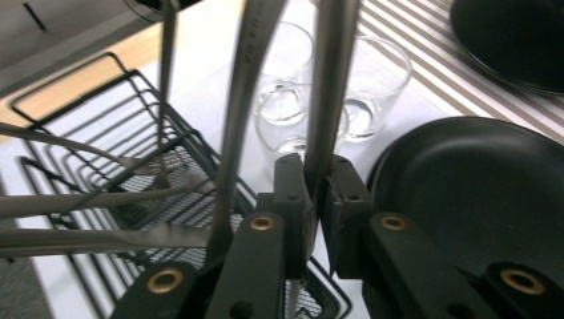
The point at (248, 20) is how far from the camera? (in cm) Tell me briefly. Answer: 11.5 centimeters from the camera.
Please determine whether the point at (524, 185) is closer to the camera than the point at (458, 75). Answer: Yep
Does the point at (218, 36) sit beyond the 90 centimeters mark from the camera? Answer: Nope
Depth reading at the point at (547, 166)? (in cm) Answer in a sentence. Answer: It's about 26.5 centimeters away.
In this photo, does the point at (424, 61) lie less than 48 centimeters from the point the shot was taken from? Answer: Yep
